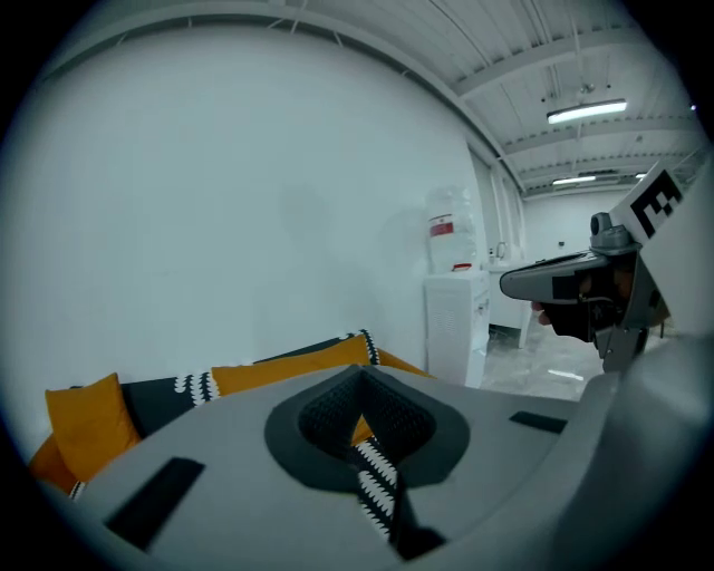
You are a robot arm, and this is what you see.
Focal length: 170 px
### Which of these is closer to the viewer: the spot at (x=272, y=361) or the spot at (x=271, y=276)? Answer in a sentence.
From the camera's viewpoint, the closer of the spot at (x=272, y=361) and the spot at (x=271, y=276) is the spot at (x=272, y=361).

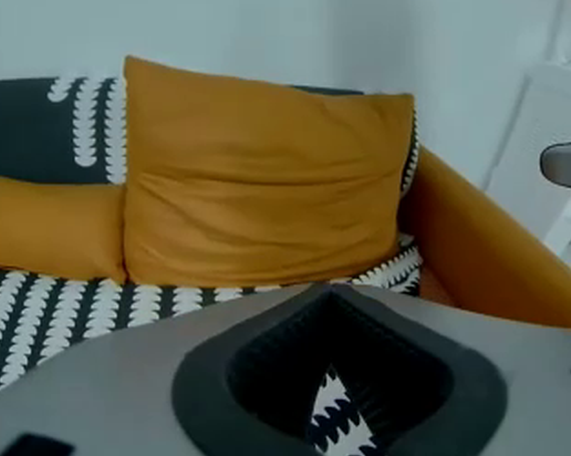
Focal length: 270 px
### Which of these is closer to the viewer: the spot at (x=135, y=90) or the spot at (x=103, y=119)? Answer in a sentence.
From the camera's viewpoint, the closer of the spot at (x=135, y=90) and the spot at (x=103, y=119) is the spot at (x=135, y=90).

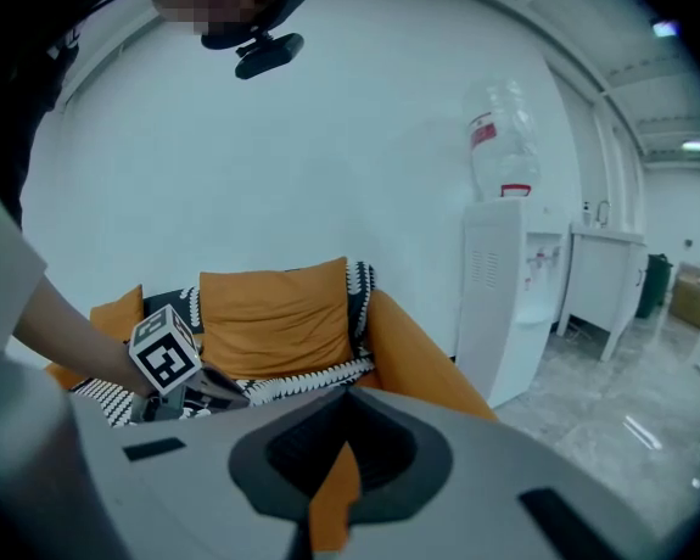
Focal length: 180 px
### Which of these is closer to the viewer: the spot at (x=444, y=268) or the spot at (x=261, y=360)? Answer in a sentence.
From the camera's viewpoint, the closer of the spot at (x=444, y=268) and the spot at (x=261, y=360) is the spot at (x=261, y=360).

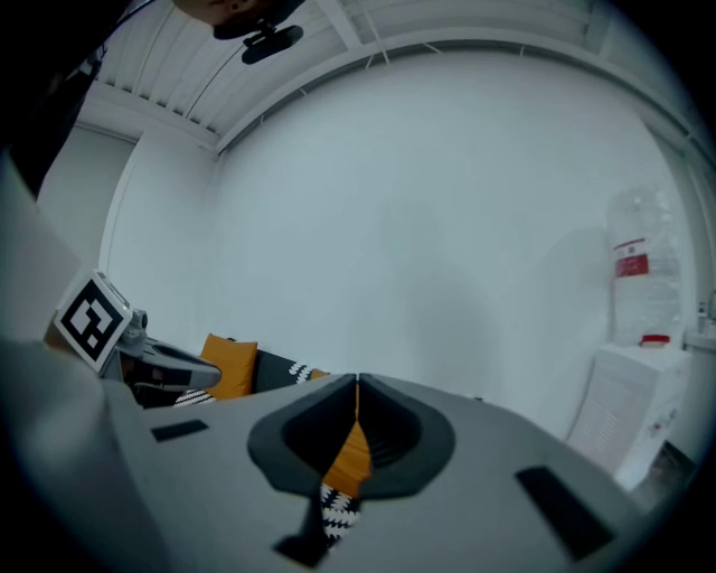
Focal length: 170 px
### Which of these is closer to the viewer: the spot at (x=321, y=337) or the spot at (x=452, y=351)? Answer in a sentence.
From the camera's viewpoint, the closer of the spot at (x=321, y=337) and the spot at (x=452, y=351) is the spot at (x=452, y=351).

